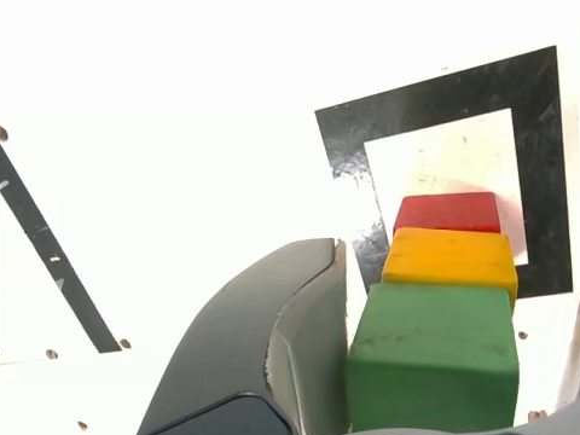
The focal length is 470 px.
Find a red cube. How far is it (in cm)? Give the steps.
Position in the image: (446, 213)
Edges: (399, 212), (498, 212)
Span in the image = 498 - 399 = 99 px
Physical span ≈ 4.0 cm
Distance from the camera = focal length × physical span / span in the image = 470 × 4.0 / 99 = 19.0 cm
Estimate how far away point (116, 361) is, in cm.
31.0
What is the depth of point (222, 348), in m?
0.082
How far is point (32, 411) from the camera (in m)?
0.358
